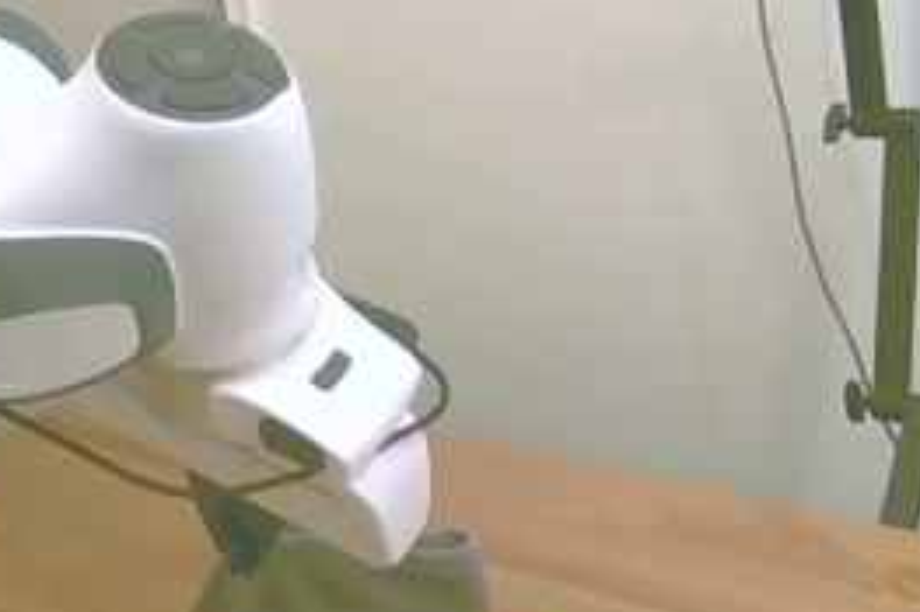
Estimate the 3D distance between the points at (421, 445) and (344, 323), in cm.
6.6
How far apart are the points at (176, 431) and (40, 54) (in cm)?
19.6
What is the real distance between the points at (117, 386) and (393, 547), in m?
0.157
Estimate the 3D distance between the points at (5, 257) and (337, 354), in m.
0.163
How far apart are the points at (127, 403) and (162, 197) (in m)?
0.206
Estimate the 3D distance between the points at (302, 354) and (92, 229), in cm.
12.6
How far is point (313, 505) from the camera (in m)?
0.635
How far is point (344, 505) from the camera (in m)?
0.619
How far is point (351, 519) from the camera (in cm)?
62.3
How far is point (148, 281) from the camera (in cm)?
50.4
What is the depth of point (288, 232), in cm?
53.2
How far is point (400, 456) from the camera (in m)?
0.599
